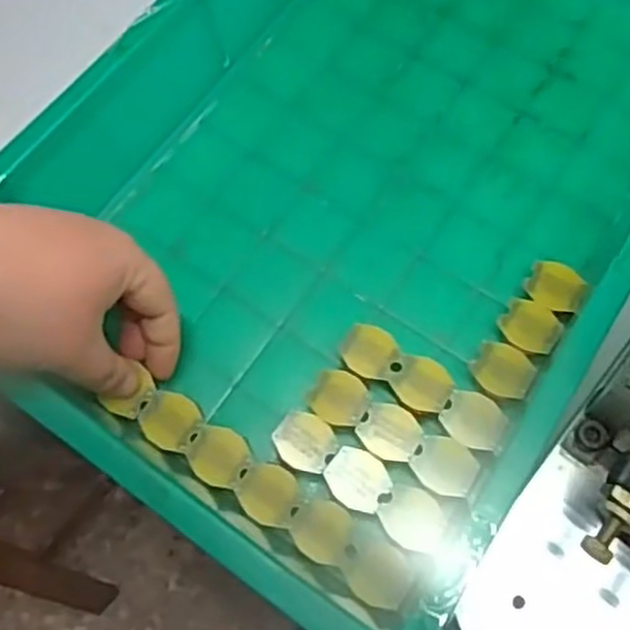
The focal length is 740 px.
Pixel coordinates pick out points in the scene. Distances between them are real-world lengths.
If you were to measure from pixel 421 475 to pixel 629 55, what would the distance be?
29.2 cm

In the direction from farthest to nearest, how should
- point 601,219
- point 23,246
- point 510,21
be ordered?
point 510,21
point 601,219
point 23,246

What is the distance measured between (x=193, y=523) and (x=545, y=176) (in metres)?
0.271

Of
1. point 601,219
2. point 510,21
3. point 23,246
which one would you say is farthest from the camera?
point 510,21

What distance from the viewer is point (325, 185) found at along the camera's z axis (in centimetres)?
43.2

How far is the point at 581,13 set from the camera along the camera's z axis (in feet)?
1.501

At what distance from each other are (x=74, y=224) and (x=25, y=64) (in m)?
0.239

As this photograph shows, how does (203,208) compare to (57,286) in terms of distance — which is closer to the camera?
(57,286)

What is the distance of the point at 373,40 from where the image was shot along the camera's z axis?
46.2cm

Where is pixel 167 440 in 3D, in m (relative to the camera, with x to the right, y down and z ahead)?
(-0.071, 0.060, 0.378)

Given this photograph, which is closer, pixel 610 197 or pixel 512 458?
pixel 512 458

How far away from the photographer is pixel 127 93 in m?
0.404

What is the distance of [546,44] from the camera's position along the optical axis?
45.3 centimetres

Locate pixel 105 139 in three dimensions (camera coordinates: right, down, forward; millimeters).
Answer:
(-113, -96, 410)

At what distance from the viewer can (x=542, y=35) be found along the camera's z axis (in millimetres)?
456

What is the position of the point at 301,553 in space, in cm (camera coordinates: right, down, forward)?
(-0.5, 10.8, 35.3)

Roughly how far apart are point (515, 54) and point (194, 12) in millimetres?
200

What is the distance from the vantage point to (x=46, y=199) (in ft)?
1.291

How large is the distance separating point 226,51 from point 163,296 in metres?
0.177

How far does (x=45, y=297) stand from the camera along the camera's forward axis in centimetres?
30.0

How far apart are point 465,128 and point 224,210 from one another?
0.500 feet

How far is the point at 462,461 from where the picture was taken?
35.9cm
